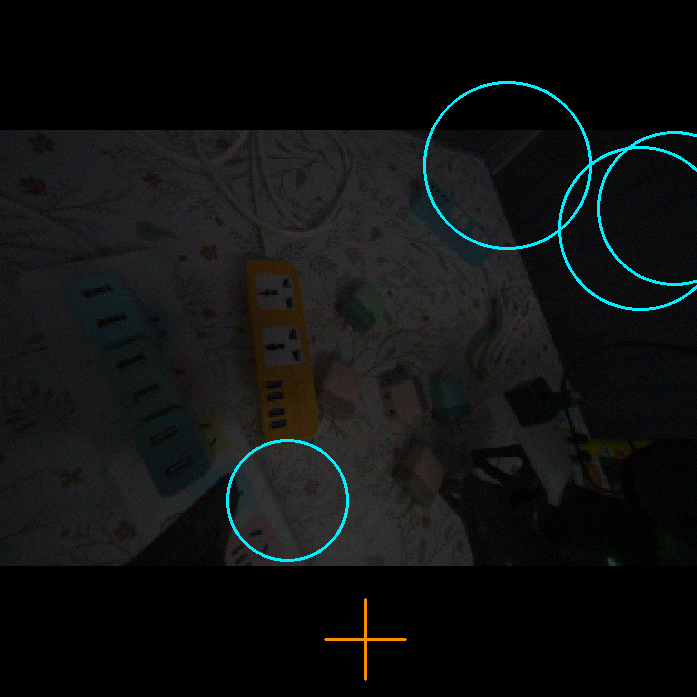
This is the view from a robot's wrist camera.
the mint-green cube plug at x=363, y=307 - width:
5 cm
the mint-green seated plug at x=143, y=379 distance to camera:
14 cm
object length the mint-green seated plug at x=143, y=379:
4 cm
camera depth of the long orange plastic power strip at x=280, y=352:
22 cm
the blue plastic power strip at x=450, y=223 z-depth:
40 cm
